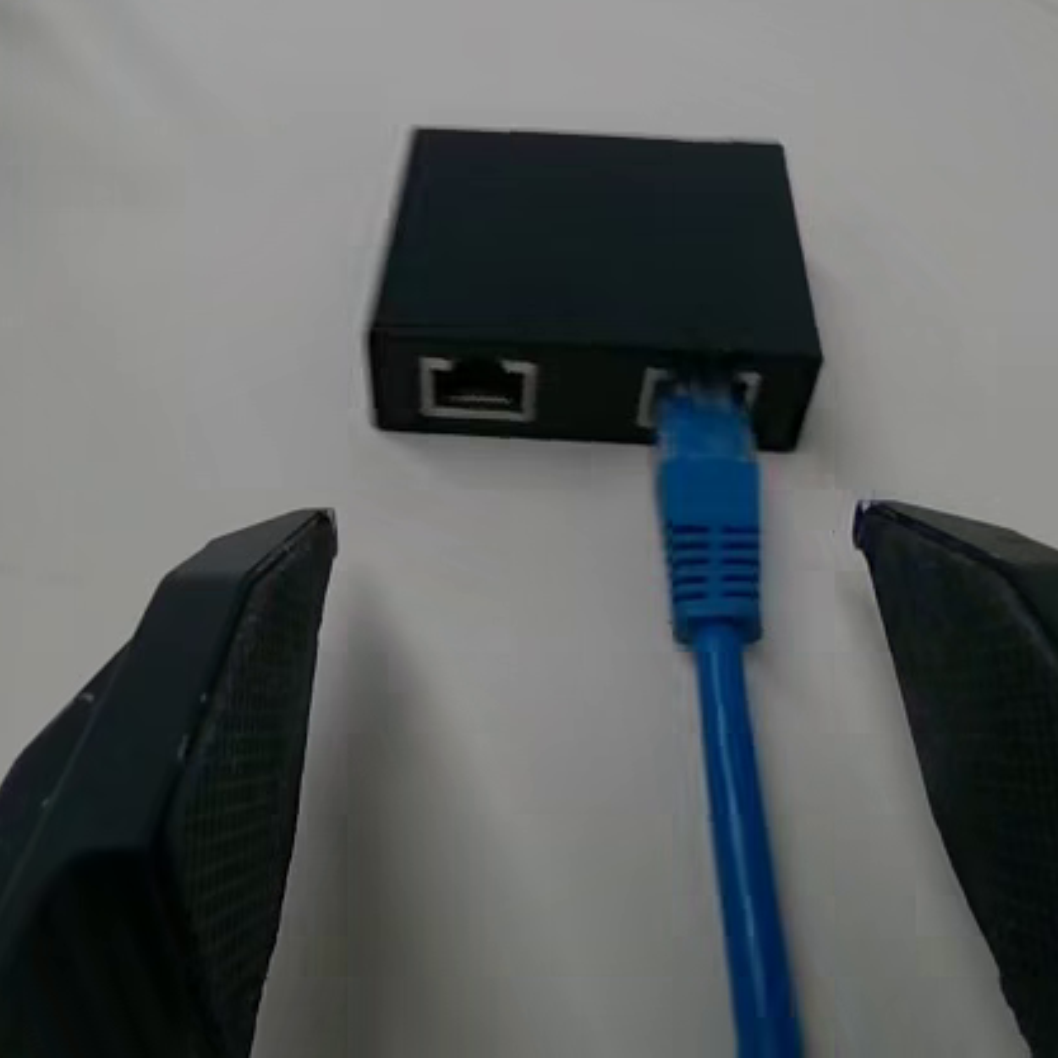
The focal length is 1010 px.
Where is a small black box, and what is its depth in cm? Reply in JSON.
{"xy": [569, 272], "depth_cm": 12.6}
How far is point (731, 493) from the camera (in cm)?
11.3
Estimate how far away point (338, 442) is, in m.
0.131
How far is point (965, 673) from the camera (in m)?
0.081
